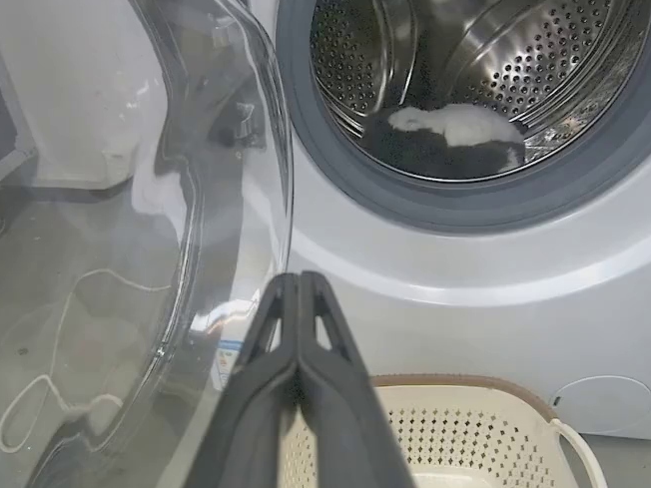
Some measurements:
Which is nearest the camera out of pixel (411, 288) and pixel (630, 454)? pixel (411, 288)
Pixel (398, 200) is how far from the camera? Answer in centimetres. Round it. 49
Is pixel (576, 470) more distant from the camera than 32cm? Yes
Find out if pixel (587, 241) is farther than 85cm from the camera No
How far does pixel (630, 454) sit from pixel (570, 379)? Answer in centimetres. Round it. 17
what depth is pixel (570, 379) at
Answer in centimetres. Round it. 56
